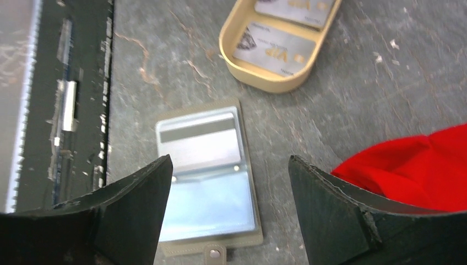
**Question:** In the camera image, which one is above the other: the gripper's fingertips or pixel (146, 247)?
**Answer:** The gripper's fingertips.

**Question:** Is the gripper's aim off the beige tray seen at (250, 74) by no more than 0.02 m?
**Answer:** No.

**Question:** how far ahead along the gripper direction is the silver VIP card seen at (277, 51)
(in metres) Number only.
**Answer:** 0.171

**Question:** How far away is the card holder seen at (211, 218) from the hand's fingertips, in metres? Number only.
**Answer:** 0.104

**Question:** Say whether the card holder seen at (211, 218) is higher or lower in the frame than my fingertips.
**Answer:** Lower.

